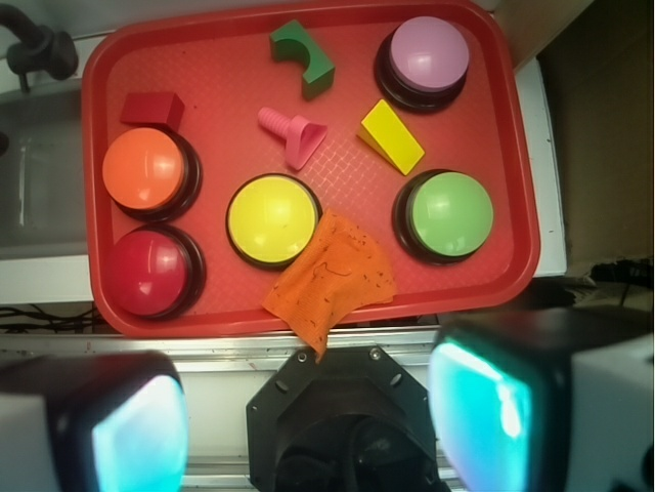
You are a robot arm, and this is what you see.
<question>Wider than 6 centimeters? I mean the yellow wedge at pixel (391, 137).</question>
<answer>No</answer>
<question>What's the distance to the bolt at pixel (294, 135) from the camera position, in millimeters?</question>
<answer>272 millimeters</answer>
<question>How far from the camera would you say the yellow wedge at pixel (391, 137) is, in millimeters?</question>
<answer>299 millimeters</answer>
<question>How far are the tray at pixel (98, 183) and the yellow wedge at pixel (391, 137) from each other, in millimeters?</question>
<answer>269 millimeters</answer>
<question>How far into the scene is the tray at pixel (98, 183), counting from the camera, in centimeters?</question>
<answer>30.1 centimeters</answer>
